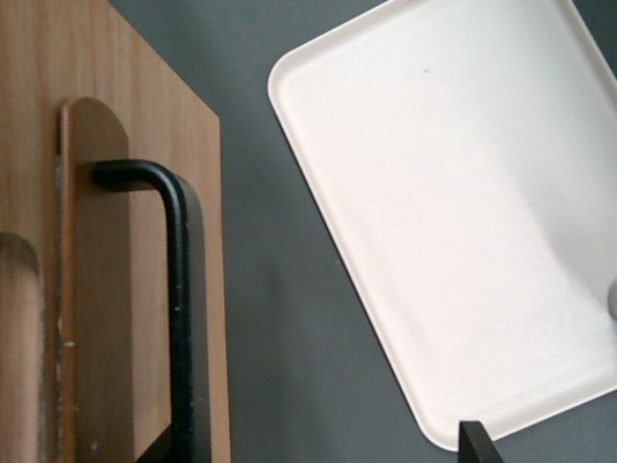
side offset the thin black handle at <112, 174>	left: 7 cm
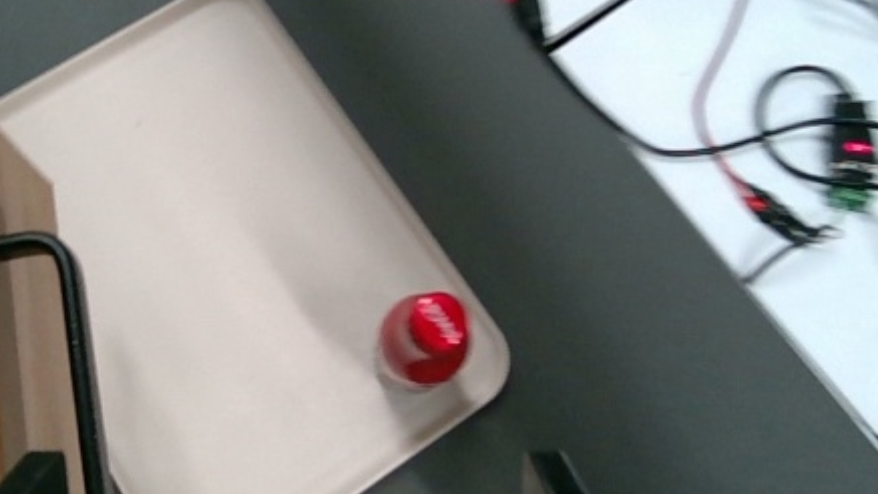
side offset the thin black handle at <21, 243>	left: 11 cm
